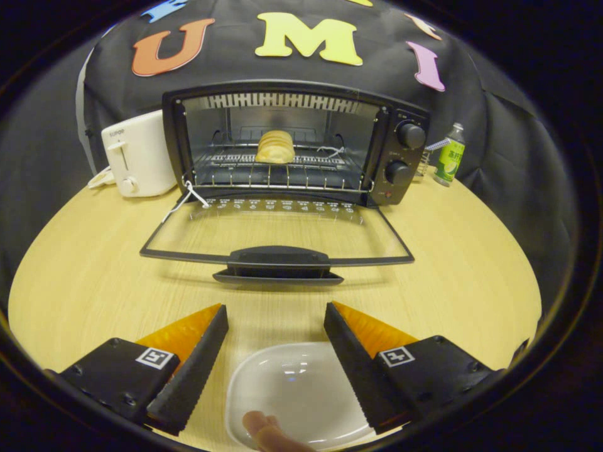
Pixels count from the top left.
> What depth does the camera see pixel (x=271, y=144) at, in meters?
I'd estimate 0.220 m.
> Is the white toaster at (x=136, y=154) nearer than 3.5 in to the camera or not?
no
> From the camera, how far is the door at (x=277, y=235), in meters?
About 0.244 m.
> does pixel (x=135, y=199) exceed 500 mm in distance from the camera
no
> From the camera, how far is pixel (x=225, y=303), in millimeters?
Somewhere near 159 mm.
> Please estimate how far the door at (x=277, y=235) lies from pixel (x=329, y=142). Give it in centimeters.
Somewhere around 26.2 cm.
